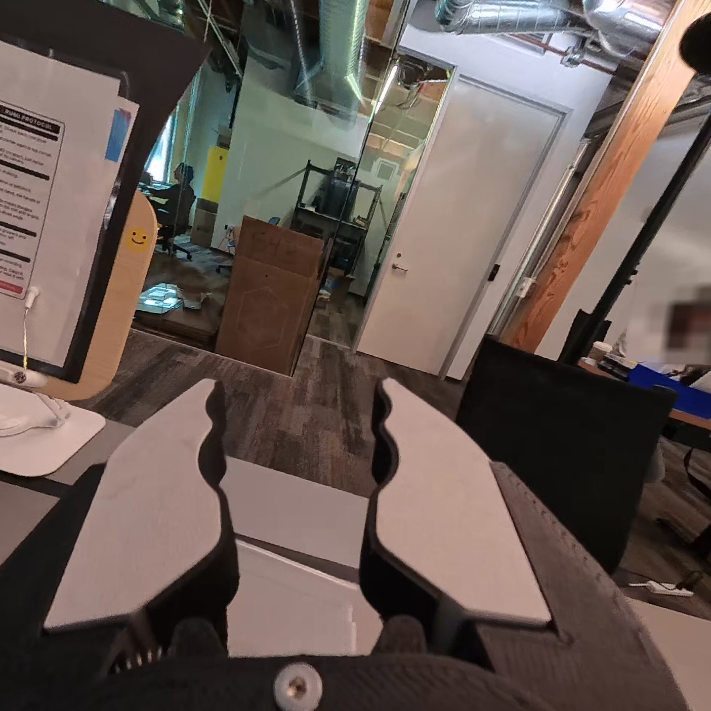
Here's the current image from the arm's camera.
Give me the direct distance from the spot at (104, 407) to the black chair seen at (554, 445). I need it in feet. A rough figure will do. 6 ft.
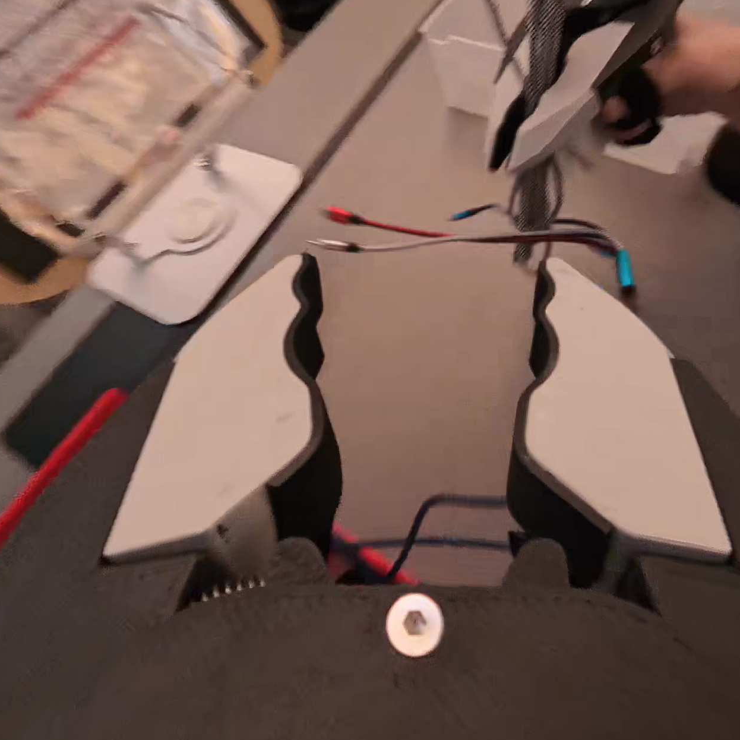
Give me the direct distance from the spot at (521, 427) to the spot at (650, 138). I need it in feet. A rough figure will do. 1 ft.
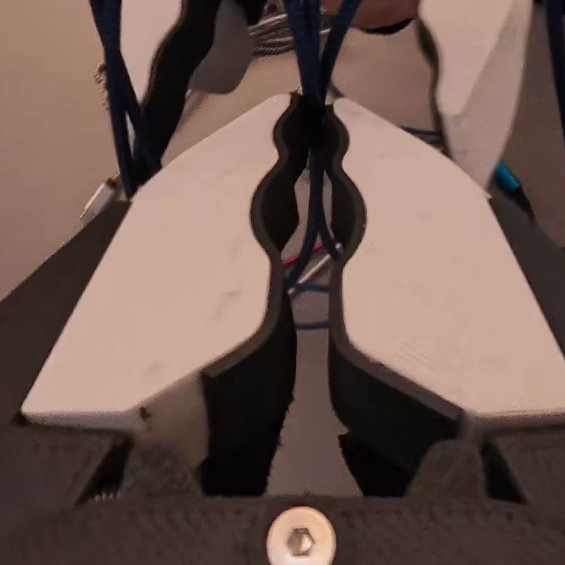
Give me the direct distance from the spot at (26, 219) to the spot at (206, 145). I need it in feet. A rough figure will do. 1 ft.
